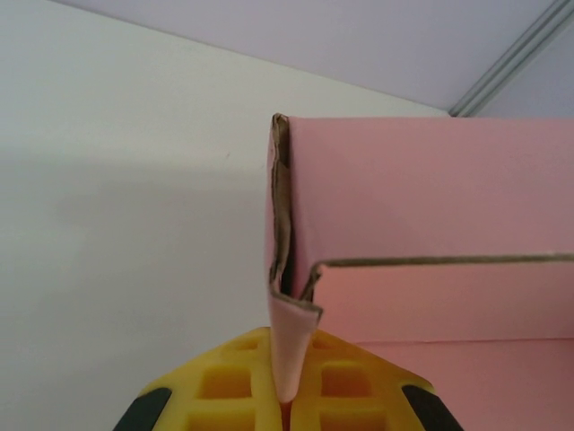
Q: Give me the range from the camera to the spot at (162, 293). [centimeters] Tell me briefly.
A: Its depth is about 26.0 cm.
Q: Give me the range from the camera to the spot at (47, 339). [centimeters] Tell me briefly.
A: Its depth is about 21.1 cm.
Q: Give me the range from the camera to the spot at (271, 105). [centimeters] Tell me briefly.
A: Its depth is about 48.0 cm.
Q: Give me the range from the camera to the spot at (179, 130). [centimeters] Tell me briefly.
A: Its depth is about 37.1 cm.
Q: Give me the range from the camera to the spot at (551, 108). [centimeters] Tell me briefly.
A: Its depth is about 62.4 cm.
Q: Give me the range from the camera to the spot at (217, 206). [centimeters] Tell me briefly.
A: Its depth is about 33.3 cm.
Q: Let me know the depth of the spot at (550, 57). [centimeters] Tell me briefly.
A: About 61.9 cm.
